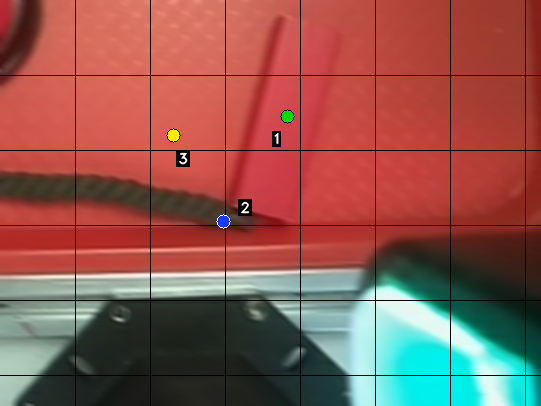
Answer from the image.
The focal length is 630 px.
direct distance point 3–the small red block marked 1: 54 millimeters
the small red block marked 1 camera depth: 299 millimeters
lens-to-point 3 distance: 295 millimeters
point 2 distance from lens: 299 millimeters
